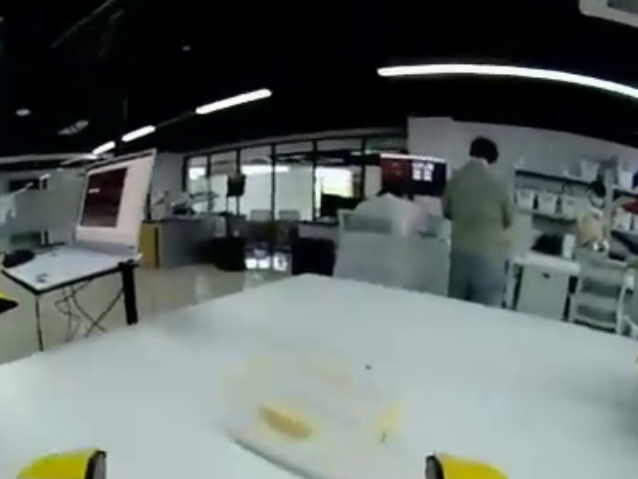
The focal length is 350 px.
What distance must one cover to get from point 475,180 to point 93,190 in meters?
2.289

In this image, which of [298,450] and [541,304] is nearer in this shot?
[298,450]

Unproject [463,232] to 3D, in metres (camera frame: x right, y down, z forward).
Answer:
(1.037, -0.087, 2.372)

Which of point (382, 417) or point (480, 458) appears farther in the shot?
point (382, 417)

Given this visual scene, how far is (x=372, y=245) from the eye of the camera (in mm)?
1518

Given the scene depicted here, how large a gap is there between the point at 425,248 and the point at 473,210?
1101 millimetres

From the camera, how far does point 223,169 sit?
613.6cm

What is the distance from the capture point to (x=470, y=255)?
234.5 centimetres

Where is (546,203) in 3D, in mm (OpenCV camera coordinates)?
(3380, -684, 4406)

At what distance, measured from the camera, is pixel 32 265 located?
24.67 inches

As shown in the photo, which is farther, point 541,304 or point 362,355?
point 541,304

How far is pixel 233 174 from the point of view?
20.089 ft

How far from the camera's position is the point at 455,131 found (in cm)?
513.4

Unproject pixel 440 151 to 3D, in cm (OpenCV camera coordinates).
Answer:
(195.1, -145.2, 526.5)

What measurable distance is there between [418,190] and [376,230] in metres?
1.142

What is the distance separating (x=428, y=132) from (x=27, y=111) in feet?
20.189

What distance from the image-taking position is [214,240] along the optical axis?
5.354m

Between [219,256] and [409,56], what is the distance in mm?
4006

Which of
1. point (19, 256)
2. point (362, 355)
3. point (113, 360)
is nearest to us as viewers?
point (113, 360)

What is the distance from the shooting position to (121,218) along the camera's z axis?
0.733m

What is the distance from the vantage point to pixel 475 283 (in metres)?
2.360

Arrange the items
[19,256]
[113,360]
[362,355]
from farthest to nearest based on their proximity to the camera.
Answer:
[19,256] → [362,355] → [113,360]

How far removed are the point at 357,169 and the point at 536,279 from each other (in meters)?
3.613
